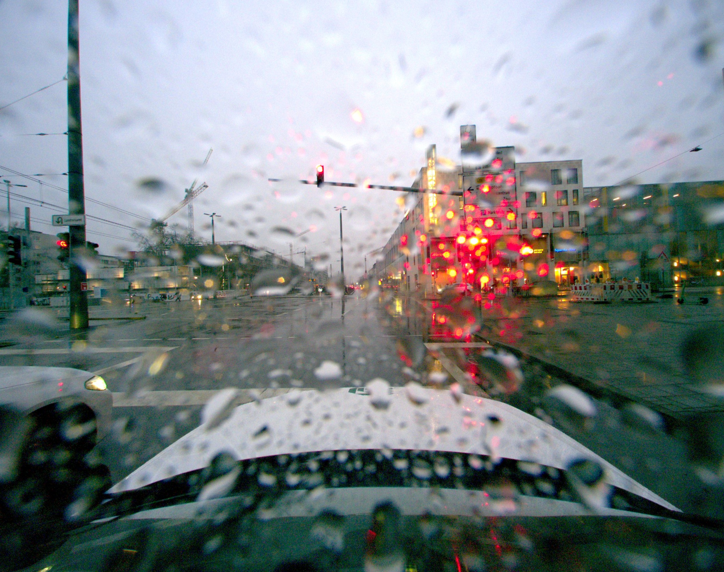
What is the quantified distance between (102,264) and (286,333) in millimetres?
8594

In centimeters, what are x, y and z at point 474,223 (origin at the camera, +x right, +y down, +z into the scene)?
(425, -239, 1070)

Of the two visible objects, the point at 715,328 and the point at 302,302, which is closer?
the point at 715,328

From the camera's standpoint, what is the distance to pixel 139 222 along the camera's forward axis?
1122 centimetres

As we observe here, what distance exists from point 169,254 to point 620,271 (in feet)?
306

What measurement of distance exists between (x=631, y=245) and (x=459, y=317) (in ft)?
36.9

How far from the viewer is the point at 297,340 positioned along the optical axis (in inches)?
296

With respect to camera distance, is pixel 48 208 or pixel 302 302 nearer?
pixel 48 208

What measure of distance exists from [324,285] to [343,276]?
6.78 metres

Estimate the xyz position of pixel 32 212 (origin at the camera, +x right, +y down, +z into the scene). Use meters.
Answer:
(-11.81, -2.50, 9.55)

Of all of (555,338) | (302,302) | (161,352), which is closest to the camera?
(161,352)

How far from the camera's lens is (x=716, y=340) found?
18.3ft

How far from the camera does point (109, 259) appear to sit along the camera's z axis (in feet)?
35.4

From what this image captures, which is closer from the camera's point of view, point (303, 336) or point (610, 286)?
point (303, 336)

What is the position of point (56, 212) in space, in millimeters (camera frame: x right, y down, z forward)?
(-11440, -2589, 9966)

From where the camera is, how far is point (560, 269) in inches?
1988

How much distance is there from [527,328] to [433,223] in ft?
17.1

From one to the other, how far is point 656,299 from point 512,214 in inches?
433

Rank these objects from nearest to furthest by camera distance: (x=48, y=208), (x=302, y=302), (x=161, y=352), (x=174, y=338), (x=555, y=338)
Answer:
(x=161, y=352) → (x=555, y=338) → (x=174, y=338) → (x=48, y=208) → (x=302, y=302)

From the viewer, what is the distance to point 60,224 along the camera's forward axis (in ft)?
33.0

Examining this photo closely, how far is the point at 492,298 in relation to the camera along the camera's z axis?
77.3ft

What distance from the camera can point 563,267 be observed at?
4754 cm

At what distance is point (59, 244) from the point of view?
10.1 metres
